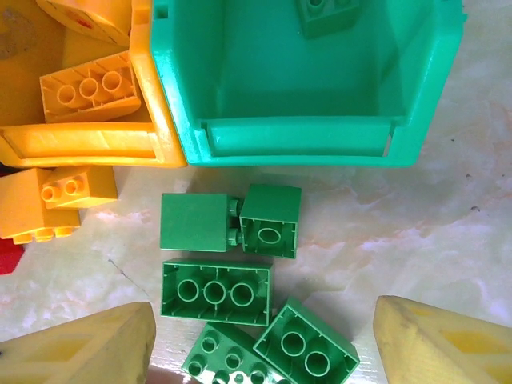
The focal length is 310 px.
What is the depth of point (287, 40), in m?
0.20
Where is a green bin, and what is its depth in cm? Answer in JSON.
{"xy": [296, 136], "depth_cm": 15.7}
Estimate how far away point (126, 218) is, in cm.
21.3
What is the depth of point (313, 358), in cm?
17.2
